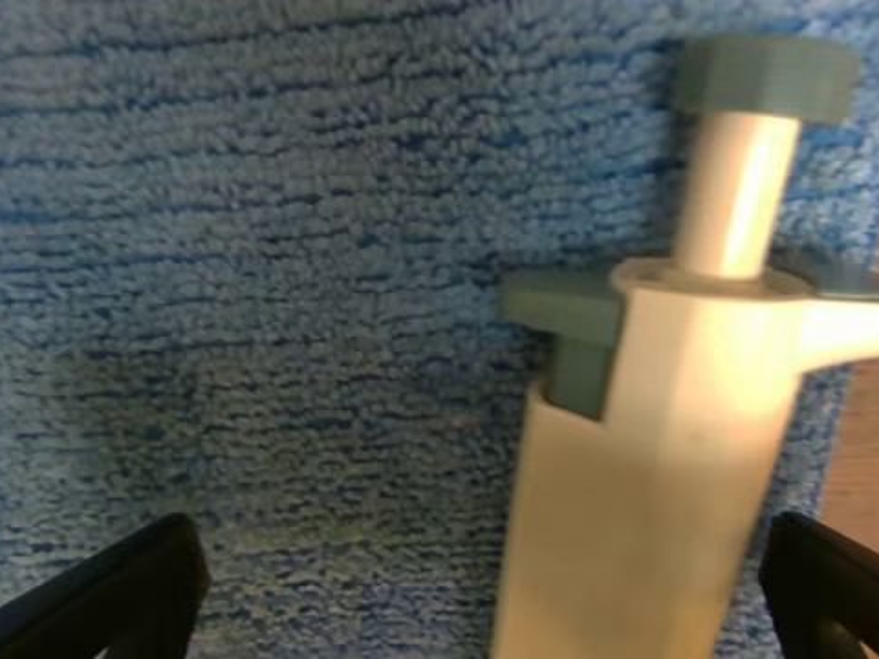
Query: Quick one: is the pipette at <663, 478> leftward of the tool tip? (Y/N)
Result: N
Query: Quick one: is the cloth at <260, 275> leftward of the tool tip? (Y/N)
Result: Y
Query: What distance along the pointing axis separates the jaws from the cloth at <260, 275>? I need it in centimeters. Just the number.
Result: 1.1
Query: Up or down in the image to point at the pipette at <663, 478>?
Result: up
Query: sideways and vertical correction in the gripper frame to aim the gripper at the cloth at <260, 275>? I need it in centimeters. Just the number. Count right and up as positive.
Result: (-3.2, 4.3)
